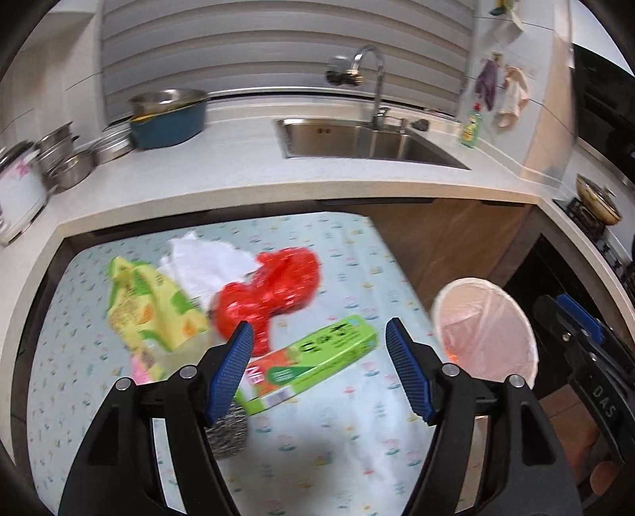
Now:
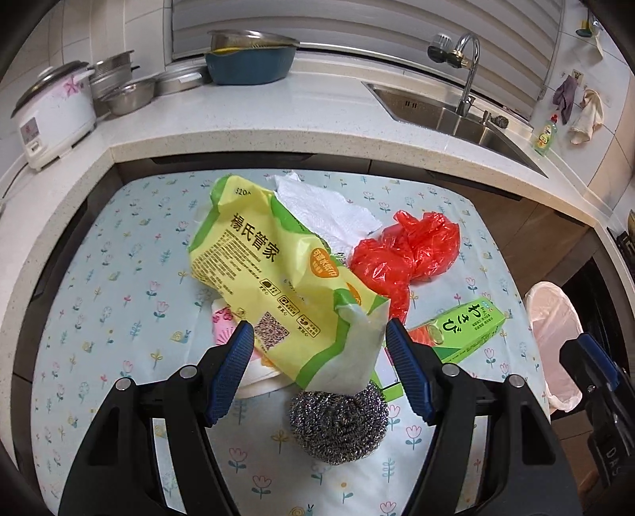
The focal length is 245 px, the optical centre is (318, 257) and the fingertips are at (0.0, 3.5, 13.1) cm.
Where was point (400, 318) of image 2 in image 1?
[260, 346]
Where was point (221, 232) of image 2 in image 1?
[121, 295]
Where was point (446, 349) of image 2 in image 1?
[301, 368]
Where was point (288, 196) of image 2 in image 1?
[178, 256]
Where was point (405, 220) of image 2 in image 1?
[264, 259]
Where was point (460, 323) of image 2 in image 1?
[322, 343]
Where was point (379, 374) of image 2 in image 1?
[242, 391]
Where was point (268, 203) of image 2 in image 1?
[139, 273]
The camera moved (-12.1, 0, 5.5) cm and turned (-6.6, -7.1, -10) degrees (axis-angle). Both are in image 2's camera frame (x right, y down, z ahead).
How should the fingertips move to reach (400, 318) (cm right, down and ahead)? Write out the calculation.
In image 1: (260, 346)
Lens distortion: too large to triangulate
Depth ≈ 21.4 cm
Right of the camera ≈ 7.7 cm
Down from the camera ≈ 5.7 cm
Offset = (right, down, depth) - fingertips = (7.7, 5.7, 21.4) - (0.0, 3.5, 13.1) = (7.7, 2.2, 8.3) cm
Would the fingertips close on that exact spot? no
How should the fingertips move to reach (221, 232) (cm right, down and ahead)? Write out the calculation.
In image 1: (121, 295)
Lens distortion: too large to triangulate
Depth ≈ 18.0 cm
Right of the camera ≈ -7.5 cm
Down from the camera ≈ -2.0 cm
Offset = (right, down, depth) - fingertips = (-7.5, -2.0, 18.0) - (0.0, 3.5, 13.1) = (-7.5, -5.5, 4.9) cm
Would the fingertips close on that exact spot? no
